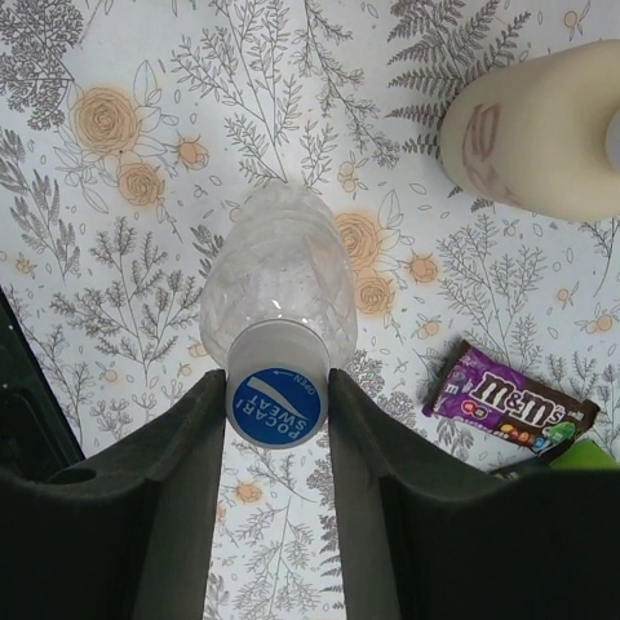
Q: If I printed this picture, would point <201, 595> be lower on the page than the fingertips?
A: yes
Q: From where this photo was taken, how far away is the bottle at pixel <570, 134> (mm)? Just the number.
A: 209
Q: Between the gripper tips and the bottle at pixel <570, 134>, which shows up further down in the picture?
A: the gripper tips
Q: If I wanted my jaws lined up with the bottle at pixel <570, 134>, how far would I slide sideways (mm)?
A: 121 to the right
